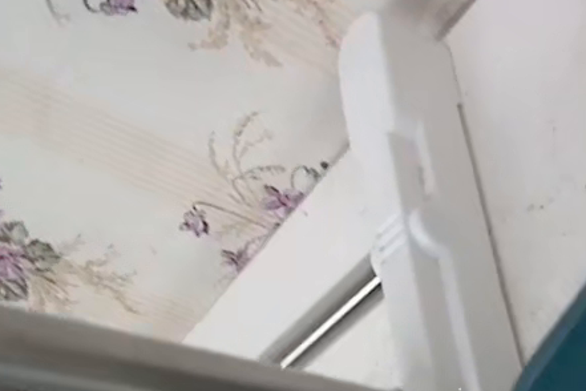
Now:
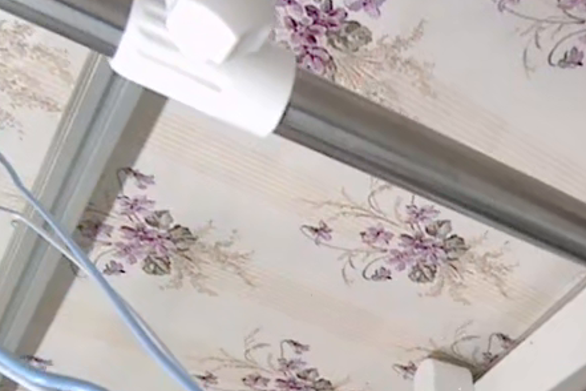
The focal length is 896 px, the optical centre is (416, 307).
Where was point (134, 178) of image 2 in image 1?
out of view
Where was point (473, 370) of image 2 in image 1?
out of view
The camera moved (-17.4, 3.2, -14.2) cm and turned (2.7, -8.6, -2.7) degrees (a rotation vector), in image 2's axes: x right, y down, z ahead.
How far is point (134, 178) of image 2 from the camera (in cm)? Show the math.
Same point in image 1: out of view, so can't triangulate
Estimated depth ≈ 64.4 cm
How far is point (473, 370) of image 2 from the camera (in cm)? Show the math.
Same point in image 1: out of view, so can't triangulate
Estimated depth ≈ 82.9 cm
